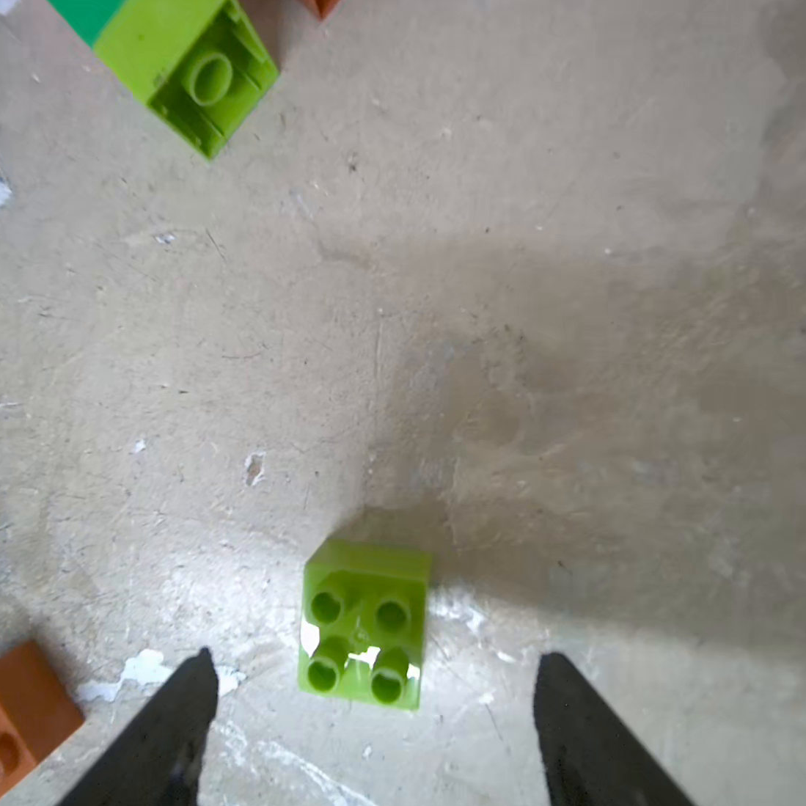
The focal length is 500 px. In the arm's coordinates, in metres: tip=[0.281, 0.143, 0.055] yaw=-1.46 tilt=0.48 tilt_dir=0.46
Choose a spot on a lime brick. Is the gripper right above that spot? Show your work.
Lime brick: at (366, 582)
Spot straight below the gripper: (390, 626)
Error right in the picture ≈ -0.006 m
Error up in the picture ≈ 0.008 m
Picture right, in the arm's axes = (cos(yaw), sin(yaw)) = (cos(-1.46), sin(-1.46)) = (0.111, -0.994)
Picture up, in the arm's axes = (-sin(yaw), cos(yaw)) = (0.994, 0.111)
Move = error right × picture right + error up × picture up = -0.006 × (0.111, -0.994) + 0.008 × (0.994, 0.111) = (0.007, 0.007) m
New position = tip + move = (0.281, 0.143) + (0.007, 0.007) = (0.288, 0.150) m
Distance to move = √(0.007² + 0.007²) = 0.010 m
Lined up (within 0.02 m)? 0.010 < 0.02, so yes
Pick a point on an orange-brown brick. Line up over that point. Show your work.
Orange-brown brick: at (9, 717)
Spot straight below the gripper: (390, 626)
Error right in the picture ≈ -0.115 m
Error up in the picture ≈ -0.039 m
Picture right, in the arm's axes = (cos(yaw), sin(yaw)) = (cos(-1.46), sin(-1.46)) = (0.111, -0.994)
Picture up, in the arm's axes = (-sin(yaw), cos(yaw)) = (0.994, 0.111)
Move = error right × picture right + error up × picture up = -0.115 × (0.111, -0.994) + (-0.039) × (0.994, 0.111) = (-0.052, 0.110) m
New position = tip + move = (0.281, 0.143) + (-0.052, 0.110) = (0.229, 0.253) m
Distance to move = √((-0.052)² + 0.110²) = 0.122 m
Already lined up (within 0.02 m)? 0.122 ≥ 0.02, so no
